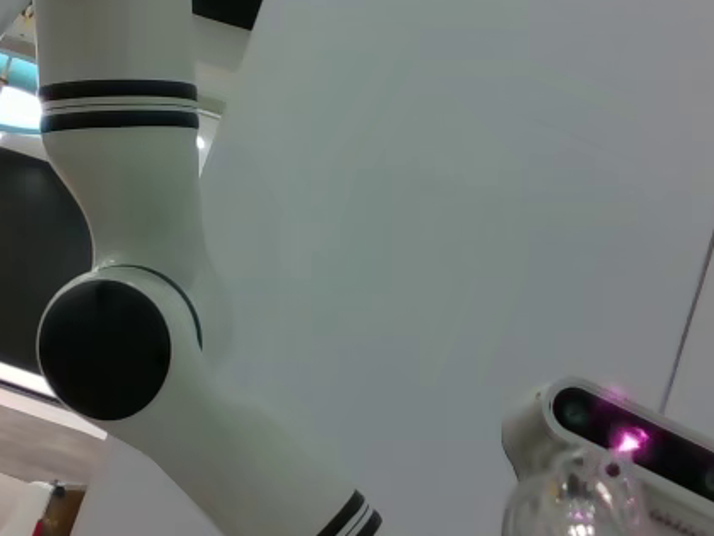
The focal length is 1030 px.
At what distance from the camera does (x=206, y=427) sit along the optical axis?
0.411 m

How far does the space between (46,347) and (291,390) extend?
375mm

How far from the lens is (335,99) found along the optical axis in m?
0.766

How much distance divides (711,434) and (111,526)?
0.434 metres

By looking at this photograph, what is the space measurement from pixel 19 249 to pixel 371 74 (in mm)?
3577

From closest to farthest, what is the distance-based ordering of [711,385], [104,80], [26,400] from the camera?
[104,80] → [711,385] → [26,400]

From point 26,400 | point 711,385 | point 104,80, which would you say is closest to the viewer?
point 104,80

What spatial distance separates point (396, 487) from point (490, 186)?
22.8 centimetres

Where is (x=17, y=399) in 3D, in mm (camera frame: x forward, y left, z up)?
(4340, 1435, -554)

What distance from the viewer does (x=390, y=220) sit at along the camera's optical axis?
2.474ft

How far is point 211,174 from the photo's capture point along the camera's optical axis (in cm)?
77.3

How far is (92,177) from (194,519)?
16.37 inches

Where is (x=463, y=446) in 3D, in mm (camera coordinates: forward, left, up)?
(742, -76, -128)

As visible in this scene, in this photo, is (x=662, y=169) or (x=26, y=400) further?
(x=26, y=400)

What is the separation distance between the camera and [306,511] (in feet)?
1.395

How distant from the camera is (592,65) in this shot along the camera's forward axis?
74.4 cm

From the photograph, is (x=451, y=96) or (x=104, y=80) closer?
(x=104, y=80)

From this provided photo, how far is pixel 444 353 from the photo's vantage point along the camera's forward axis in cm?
74.8

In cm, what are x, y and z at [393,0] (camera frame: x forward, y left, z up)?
(76.5, -2.7, 19.9)

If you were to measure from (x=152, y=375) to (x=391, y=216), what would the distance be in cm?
37.8

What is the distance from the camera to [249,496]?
41.9cm

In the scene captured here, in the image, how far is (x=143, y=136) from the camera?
406 millimetres
